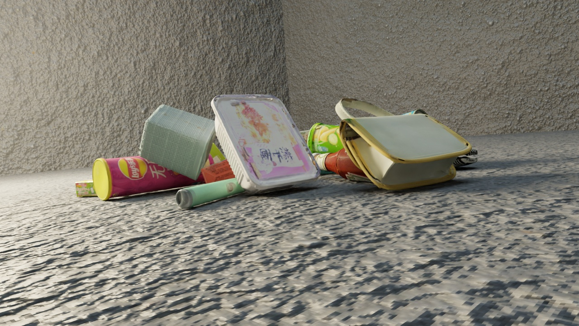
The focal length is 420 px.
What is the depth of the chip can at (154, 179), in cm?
76.8
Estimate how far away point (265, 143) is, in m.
0.623
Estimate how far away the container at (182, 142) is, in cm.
73.9
